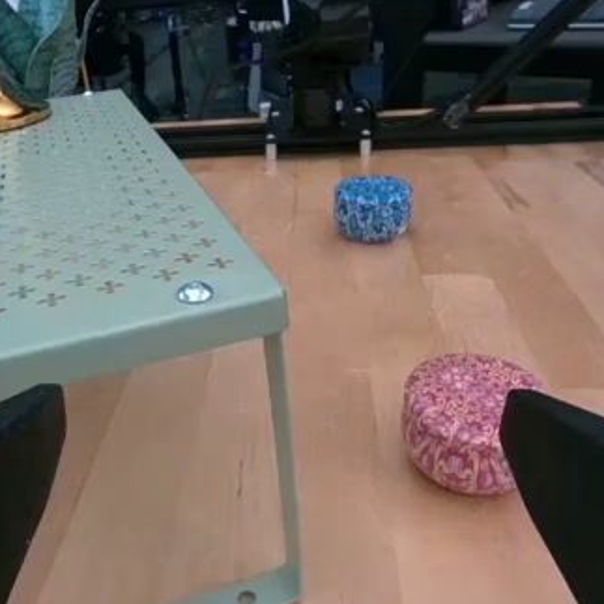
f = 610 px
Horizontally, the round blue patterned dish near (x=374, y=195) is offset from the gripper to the right.
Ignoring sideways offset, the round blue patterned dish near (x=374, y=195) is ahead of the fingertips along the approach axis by 0.391m.
